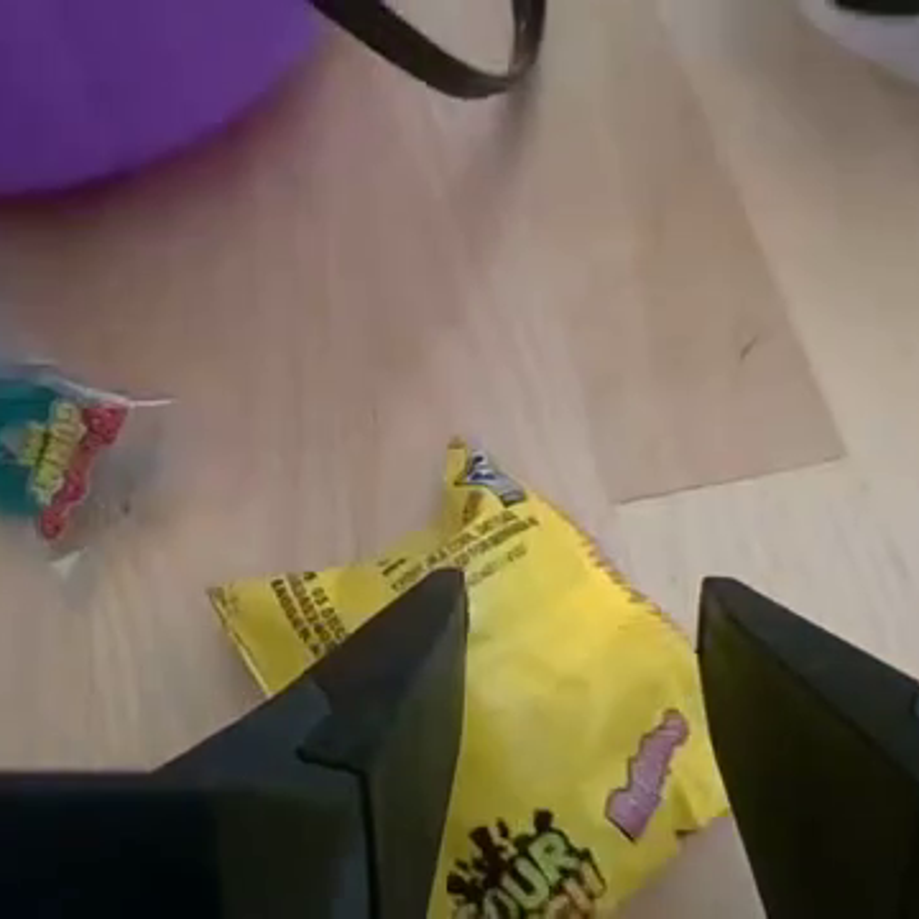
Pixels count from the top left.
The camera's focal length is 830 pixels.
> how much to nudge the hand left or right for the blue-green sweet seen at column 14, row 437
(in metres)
0.097m left.
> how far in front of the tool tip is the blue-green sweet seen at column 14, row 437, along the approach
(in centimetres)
Around 3.8cm to go.
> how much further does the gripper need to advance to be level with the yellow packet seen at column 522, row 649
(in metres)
Around 0.013m forward.
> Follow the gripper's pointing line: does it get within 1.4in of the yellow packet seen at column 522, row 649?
Yep.
